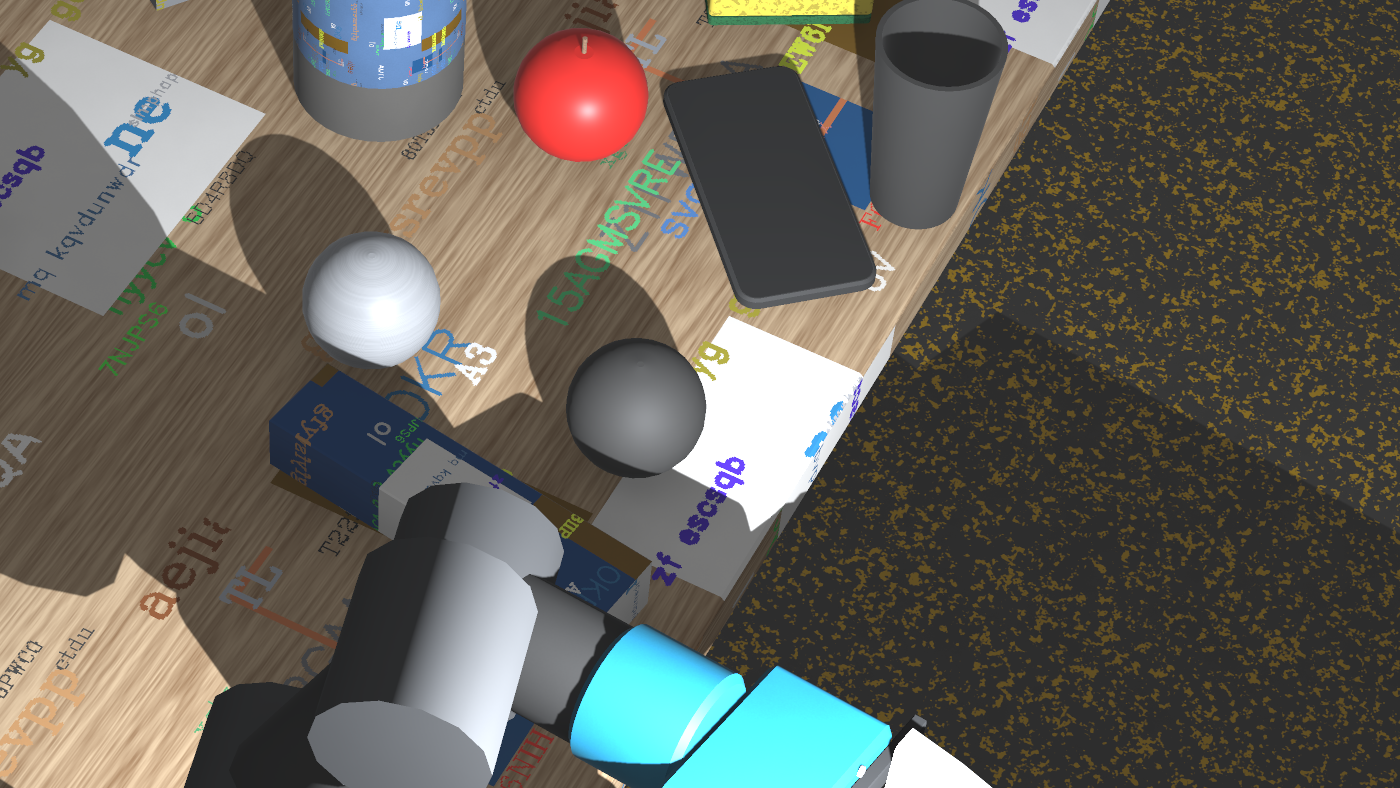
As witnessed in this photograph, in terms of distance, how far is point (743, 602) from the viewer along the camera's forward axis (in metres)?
2.614

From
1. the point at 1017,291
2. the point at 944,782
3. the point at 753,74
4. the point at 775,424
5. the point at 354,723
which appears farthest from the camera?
the point at 1017,291

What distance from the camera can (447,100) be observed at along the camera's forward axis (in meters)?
1.922

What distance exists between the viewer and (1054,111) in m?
2.925

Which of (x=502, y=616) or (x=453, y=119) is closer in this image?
(x=502, y=616)

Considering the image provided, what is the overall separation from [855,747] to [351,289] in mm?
433

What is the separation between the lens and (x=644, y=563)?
5.658ft

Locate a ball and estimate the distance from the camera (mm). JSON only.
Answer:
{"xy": [636, 408], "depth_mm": 1749}

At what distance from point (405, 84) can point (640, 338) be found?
0.209 m

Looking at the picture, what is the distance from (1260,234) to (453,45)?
1.115m

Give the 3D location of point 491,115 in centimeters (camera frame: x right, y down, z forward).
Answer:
(-10.8, -14.4, 193.5)

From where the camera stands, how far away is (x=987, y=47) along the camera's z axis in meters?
1.855

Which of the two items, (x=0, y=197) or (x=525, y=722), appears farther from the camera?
(x=0, y=197)

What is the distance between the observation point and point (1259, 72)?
296.8 centimetres

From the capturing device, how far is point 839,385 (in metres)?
1.843

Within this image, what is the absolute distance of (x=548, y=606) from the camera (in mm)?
1475

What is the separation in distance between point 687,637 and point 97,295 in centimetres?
34.7

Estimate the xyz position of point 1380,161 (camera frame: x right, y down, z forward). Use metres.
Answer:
(0.530, -0.181, 2.918)
